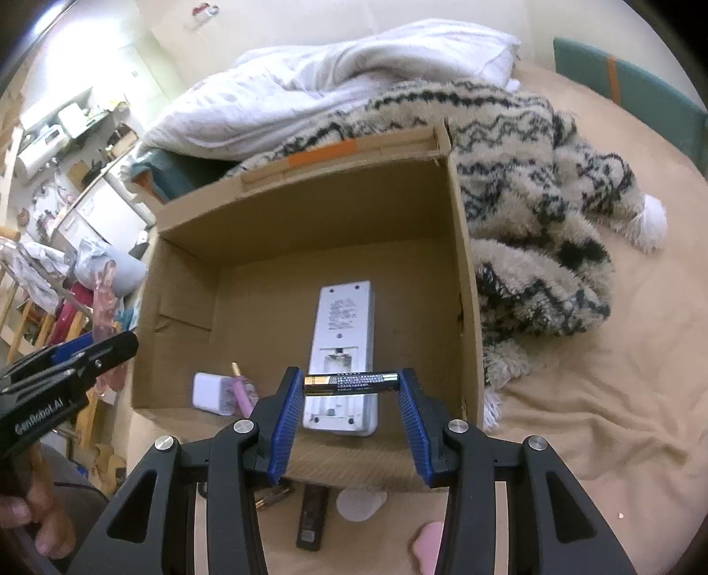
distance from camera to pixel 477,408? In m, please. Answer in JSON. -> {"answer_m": 0.105}
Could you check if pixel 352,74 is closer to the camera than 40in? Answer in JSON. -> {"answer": true}
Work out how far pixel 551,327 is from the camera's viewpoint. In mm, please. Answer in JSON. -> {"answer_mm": 156}
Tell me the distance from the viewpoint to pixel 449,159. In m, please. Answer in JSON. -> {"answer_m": 0.137}
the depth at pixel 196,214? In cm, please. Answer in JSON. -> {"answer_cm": 20.4}
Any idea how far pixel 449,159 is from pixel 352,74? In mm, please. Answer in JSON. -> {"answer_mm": 567}
